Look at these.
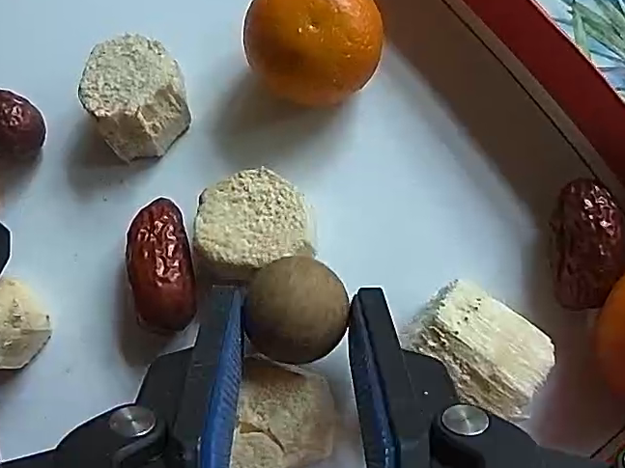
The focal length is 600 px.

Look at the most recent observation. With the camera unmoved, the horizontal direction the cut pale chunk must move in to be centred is right.
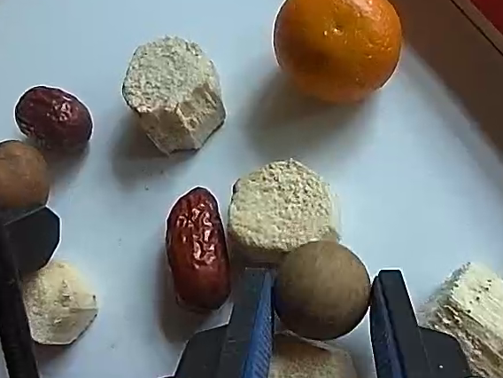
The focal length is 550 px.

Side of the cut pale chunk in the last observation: left.
